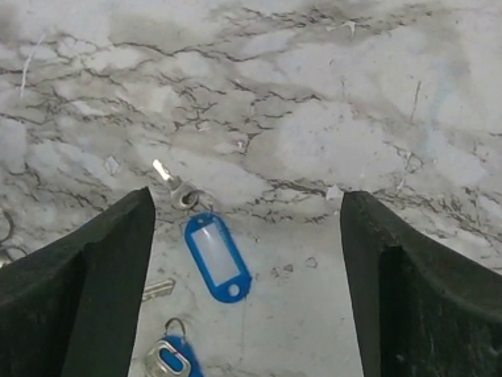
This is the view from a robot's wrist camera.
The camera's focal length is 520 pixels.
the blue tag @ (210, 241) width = 0.023 m
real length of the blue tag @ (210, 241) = 0.049 m
